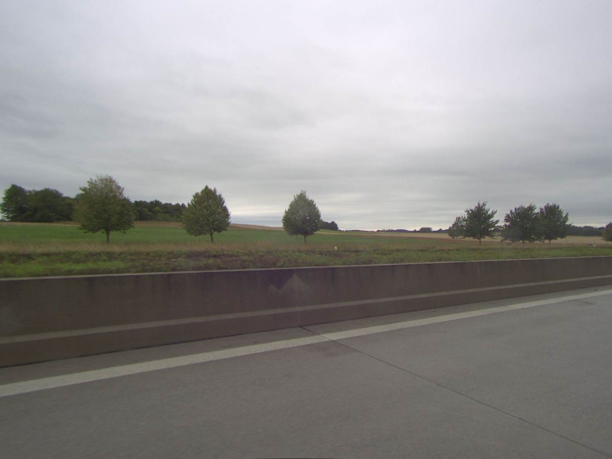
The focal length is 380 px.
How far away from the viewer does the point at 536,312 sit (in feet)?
24.1

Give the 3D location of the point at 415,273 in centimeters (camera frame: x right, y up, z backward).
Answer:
(221, -86, -764)

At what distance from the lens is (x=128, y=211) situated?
33.6 meters

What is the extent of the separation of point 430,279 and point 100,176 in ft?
112

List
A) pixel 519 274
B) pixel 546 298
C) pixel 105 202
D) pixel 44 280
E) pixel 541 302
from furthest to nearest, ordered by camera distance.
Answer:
pixel 105 202 → pixel 519 274 → pixel 546 298 → pixel 541 302 → pixel 44 280

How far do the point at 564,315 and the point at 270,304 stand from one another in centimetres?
547

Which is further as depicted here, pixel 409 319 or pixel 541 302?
pixel 541 302

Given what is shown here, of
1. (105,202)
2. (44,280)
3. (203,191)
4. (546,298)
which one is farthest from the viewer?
(203,191)

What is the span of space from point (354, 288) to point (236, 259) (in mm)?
2170

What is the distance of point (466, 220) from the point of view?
6471cm

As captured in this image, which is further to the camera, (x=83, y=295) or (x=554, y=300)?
(x=554, y=300)

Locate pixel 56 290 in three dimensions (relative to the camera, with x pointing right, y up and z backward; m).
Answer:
(-2.91, -0.68, -4.32)

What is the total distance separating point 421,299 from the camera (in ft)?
25.1

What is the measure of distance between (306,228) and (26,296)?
40338 millimetres

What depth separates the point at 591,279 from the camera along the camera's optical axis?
1190 centimetres

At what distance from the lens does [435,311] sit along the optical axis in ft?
24.1

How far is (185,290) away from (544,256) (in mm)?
9892

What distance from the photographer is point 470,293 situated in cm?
852

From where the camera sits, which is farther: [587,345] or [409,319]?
[409,319]

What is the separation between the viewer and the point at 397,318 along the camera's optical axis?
6.61 metres

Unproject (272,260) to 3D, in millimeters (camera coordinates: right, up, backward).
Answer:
(-593, -523, -6553)

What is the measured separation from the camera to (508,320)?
21.8ft

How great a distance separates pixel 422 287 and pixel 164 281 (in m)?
5.09
